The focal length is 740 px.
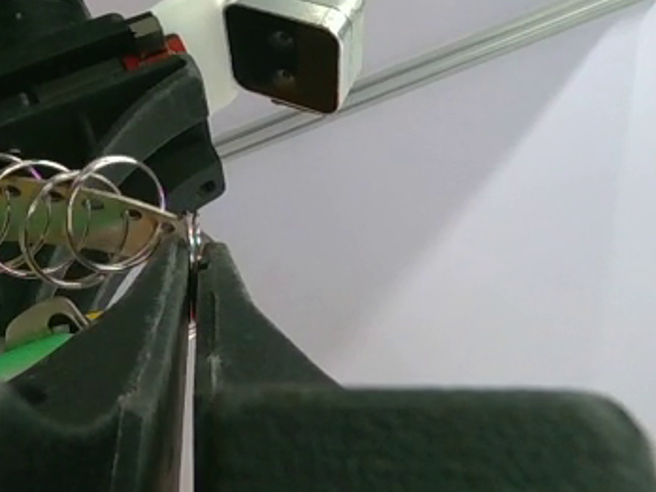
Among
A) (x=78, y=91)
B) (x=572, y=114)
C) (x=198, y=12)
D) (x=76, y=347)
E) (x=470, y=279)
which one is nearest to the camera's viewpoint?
(x=76, y=347)

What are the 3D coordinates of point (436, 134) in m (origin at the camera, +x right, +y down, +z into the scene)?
(0.144, -0.151, 1.007)

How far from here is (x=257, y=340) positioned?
0.095m

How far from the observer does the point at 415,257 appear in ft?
3.085

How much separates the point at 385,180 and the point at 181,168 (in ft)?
2.503

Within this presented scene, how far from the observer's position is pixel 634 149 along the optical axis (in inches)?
37.15

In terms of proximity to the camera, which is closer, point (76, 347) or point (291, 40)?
point (76, 347)

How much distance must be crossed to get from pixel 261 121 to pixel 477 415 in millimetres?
1030

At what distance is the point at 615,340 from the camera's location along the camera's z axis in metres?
0.854

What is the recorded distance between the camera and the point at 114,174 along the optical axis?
20.7 cm

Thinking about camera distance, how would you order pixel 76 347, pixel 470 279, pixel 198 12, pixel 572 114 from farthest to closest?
pixel 572 114, pixel 470 279, pixel 198 12, pixel 76 347

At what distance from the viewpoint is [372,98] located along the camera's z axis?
104.6cm

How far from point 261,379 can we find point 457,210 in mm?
892

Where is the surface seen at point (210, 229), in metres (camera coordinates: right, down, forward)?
(-0.164, -0.024, 1.015)

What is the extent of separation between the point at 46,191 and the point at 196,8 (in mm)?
106

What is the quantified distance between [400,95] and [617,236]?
13.24 inches

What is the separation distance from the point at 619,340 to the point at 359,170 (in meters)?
0.370

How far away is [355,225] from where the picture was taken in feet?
3.195

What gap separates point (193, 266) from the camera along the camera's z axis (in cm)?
13.0

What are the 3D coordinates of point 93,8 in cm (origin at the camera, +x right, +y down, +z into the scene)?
(-26.1, -26.5, 77.4)

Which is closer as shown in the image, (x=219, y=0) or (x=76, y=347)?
(x=76, y=347)

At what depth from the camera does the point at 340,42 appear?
0.224 metres
